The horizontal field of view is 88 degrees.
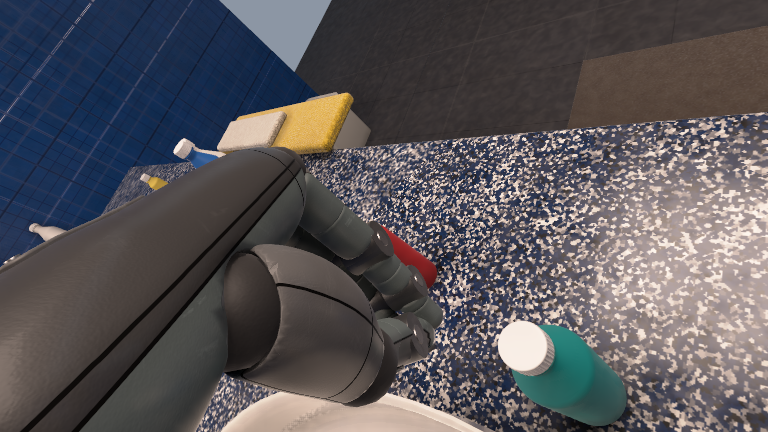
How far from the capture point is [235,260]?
88 mm

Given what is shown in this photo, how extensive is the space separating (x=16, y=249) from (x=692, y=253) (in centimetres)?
226.7

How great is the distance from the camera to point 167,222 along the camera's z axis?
80 millimetres

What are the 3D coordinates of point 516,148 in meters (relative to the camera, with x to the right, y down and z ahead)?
(0.197, -0.100, 0.589)

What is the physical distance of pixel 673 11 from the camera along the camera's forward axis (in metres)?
1.526

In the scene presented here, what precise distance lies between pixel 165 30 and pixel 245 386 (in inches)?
81.18

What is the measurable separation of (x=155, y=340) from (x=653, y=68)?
182.2 centimetres

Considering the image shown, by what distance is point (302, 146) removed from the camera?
0.901m

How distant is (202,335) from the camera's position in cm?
7.1

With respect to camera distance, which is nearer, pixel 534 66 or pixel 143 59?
pixel 534 66

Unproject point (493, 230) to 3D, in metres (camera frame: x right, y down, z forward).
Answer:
(0.152, 0.020, 0.548)

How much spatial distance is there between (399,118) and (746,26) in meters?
1.453

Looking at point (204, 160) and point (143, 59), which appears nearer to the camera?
point (204, 160)

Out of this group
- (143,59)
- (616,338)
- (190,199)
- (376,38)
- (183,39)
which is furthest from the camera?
(376,38)

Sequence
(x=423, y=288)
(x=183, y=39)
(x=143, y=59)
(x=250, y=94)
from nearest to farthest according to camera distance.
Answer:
1. (x=423, y=288)
2. (x=143, y=59)
3. (x=183, y=39)
4. (x=250, y=94)

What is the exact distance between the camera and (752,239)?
1.240 ft

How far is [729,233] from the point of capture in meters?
0.391

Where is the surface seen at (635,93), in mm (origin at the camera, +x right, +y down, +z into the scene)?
(923, -450, 1454)

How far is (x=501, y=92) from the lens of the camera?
1865mm

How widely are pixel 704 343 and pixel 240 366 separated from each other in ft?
1.432

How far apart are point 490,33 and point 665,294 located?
2029 millimetres

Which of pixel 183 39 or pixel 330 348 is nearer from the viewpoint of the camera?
pixel 330 348

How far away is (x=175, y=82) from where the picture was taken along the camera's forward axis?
211.0 centimetres
